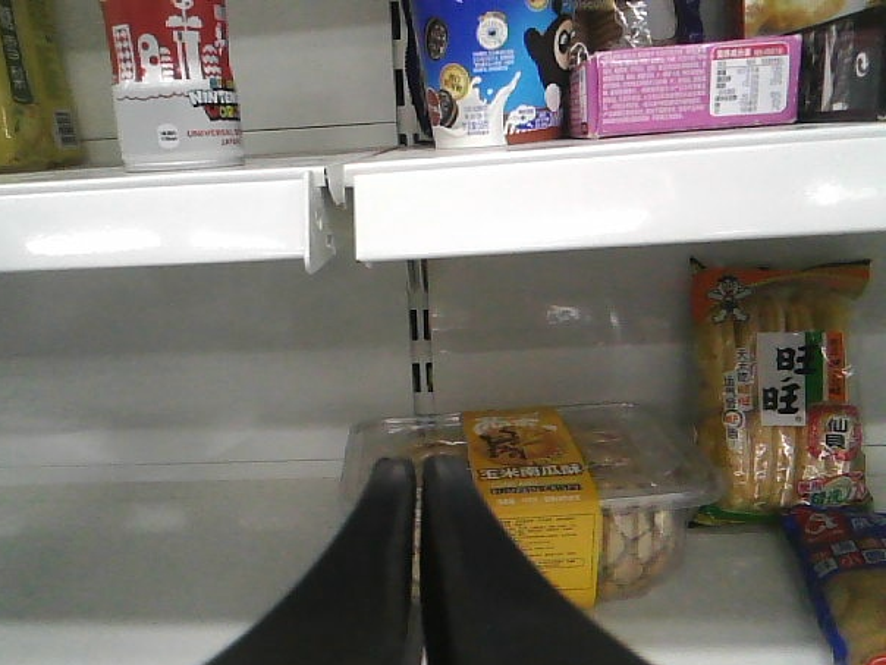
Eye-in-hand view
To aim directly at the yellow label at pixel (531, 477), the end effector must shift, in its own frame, down.
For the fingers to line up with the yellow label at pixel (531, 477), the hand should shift 74 millimetres right.
